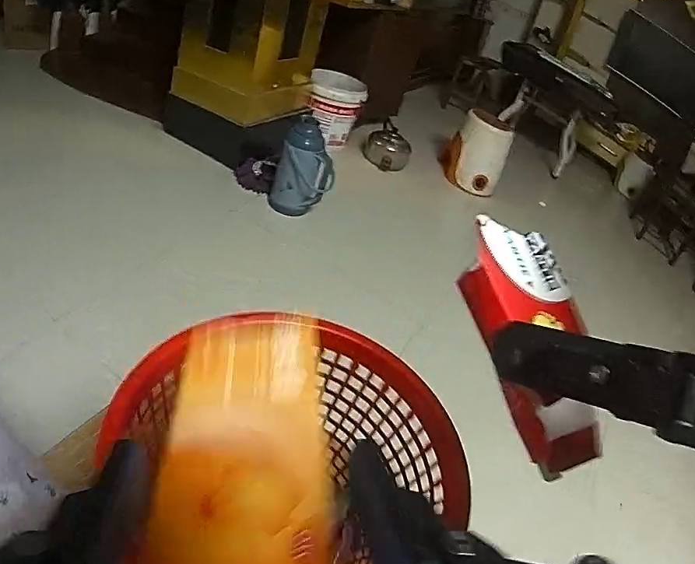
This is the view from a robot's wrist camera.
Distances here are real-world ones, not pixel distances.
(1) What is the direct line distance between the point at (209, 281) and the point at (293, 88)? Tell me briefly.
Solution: Just about 1.05 meters.
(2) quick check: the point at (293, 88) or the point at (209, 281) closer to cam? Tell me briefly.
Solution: Should be the point at (209, 281).
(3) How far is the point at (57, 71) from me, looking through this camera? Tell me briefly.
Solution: 2.35 meters or so.
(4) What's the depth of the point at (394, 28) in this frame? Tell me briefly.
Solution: About 2.33 meters from the camera.
